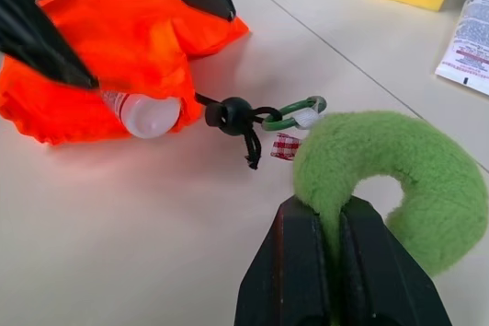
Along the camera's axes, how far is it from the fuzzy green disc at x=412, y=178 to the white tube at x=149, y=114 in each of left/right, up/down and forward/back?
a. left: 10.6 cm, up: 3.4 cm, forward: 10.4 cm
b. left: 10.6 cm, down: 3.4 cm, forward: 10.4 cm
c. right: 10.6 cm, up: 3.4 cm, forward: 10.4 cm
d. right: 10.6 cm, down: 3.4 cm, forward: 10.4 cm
a

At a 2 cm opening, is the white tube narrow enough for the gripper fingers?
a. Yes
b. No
b

